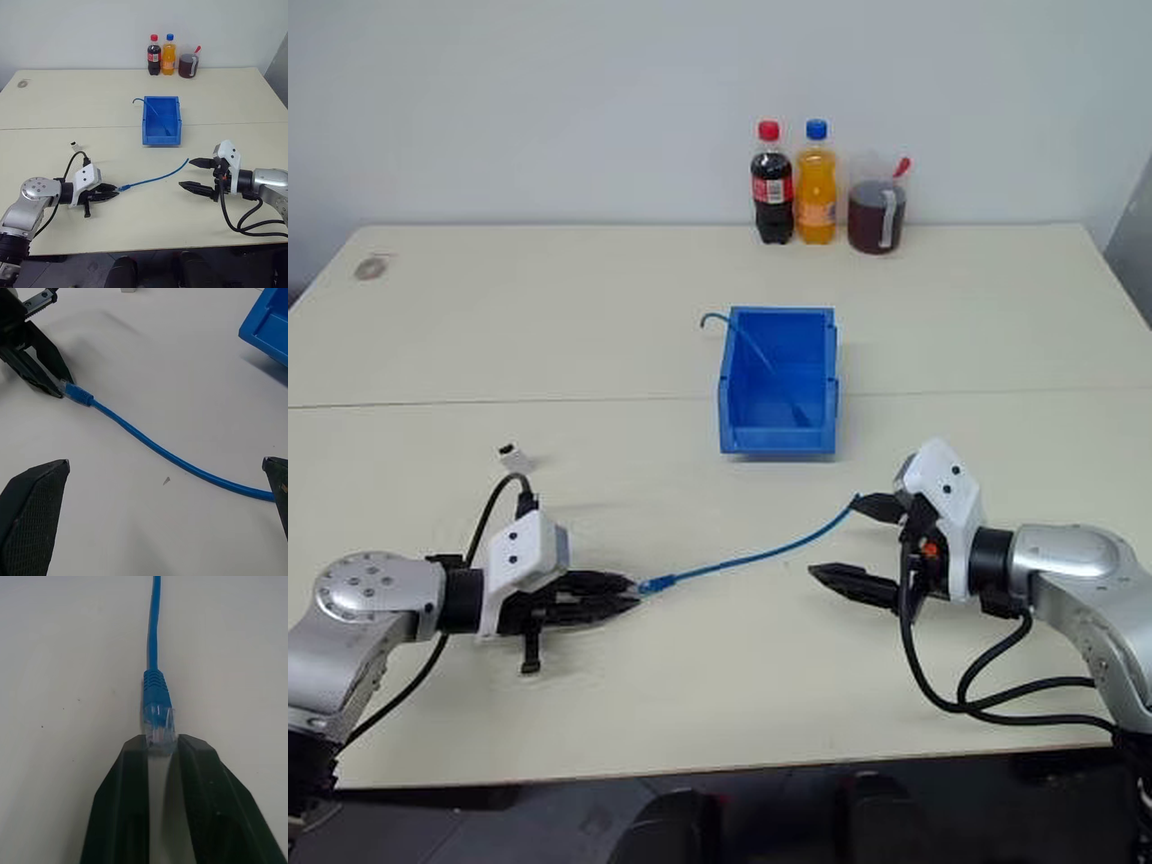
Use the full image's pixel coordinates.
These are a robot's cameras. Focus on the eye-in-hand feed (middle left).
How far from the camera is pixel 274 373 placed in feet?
0.814

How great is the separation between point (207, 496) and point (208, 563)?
42mm

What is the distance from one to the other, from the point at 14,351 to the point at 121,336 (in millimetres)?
113

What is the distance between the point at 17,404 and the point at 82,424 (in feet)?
0.252

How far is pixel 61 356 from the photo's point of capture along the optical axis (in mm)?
282

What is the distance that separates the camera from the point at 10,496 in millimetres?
69

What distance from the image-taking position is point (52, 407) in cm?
26.0

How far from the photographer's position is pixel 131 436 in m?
0.224

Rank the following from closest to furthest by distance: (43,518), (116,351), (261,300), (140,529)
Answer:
(43,518) → (140,529) → (261,300) → (116,351)

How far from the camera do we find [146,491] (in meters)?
0.192

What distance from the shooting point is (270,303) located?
0.716 ft

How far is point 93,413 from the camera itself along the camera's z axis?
247mm

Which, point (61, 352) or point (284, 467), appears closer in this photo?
point (284, 467)

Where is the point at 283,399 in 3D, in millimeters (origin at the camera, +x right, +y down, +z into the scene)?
(109, -25, 228)

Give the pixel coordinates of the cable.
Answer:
[171,455]

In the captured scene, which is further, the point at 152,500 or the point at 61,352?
the point at 61,352

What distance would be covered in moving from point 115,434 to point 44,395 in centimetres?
9.2

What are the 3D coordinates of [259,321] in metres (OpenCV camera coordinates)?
(0.087, -0.083, 0.221)
